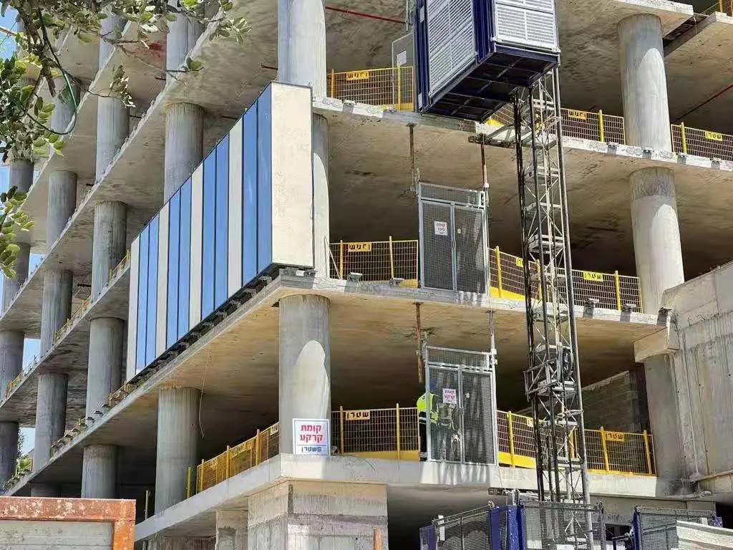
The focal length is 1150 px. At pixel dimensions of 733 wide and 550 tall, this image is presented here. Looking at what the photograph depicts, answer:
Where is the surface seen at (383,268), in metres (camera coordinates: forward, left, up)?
(32.44, -0.48, 0.17)

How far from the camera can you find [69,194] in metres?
57.2

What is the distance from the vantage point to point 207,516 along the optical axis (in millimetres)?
33844

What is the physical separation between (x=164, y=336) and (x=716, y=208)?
1846 centimetres

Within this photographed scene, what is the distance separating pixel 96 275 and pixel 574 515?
28.2 metres

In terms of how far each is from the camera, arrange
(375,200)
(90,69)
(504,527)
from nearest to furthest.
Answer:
(504,527)
(375,200)
(90,69)

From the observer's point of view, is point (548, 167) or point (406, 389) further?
point (406, 389)

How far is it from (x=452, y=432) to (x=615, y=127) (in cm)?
1197

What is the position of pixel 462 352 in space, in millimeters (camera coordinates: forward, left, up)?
(31484, -2627, -2135)

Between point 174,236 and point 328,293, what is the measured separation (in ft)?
29.6

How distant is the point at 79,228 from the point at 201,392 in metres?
17.7

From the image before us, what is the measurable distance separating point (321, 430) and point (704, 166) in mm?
14818

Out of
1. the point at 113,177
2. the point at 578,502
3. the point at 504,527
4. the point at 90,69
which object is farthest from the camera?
the point at 90,69

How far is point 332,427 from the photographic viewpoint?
111ft

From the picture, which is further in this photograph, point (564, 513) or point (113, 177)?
point (113, 177)

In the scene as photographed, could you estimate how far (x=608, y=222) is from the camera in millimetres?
38875

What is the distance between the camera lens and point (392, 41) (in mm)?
37656

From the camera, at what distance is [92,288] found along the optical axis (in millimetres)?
48312

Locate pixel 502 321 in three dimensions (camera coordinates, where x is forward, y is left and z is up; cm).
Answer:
(3272, -390, -132)

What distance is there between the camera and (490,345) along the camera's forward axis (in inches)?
1288

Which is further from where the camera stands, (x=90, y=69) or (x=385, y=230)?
(x=90, y=69)

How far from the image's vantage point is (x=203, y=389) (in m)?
38.5

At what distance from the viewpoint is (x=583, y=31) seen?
36.4m
